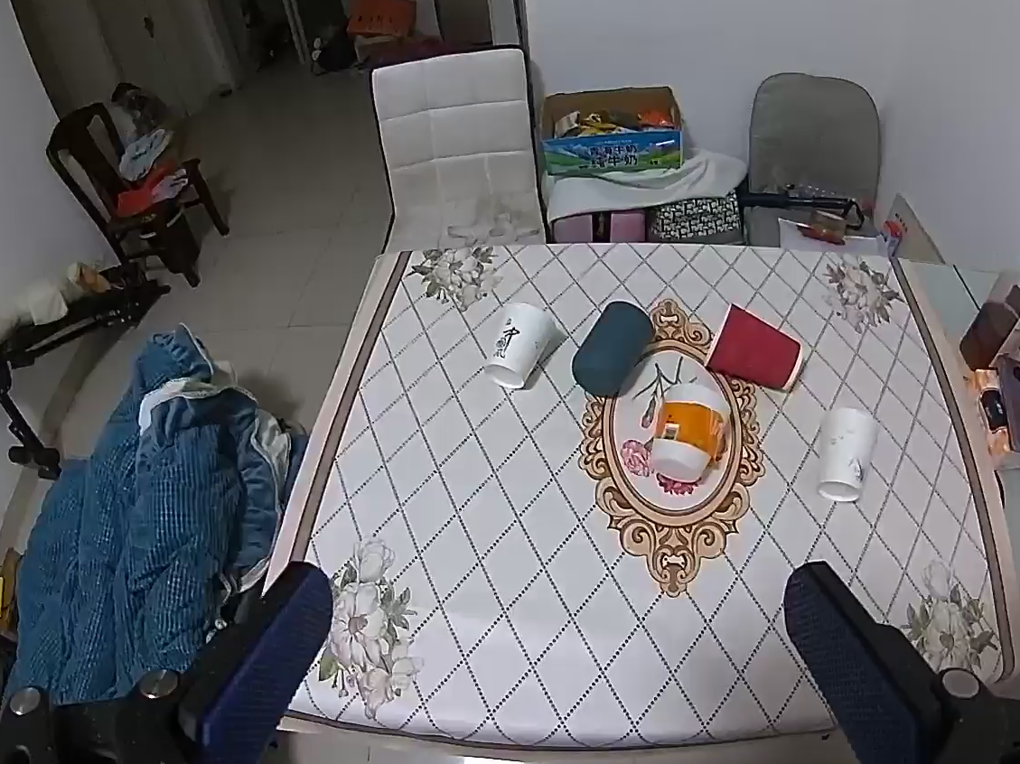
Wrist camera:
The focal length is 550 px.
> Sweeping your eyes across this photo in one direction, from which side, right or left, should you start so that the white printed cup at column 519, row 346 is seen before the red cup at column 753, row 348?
Left
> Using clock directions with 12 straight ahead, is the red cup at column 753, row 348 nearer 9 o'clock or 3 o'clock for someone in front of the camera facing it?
9 o'clock
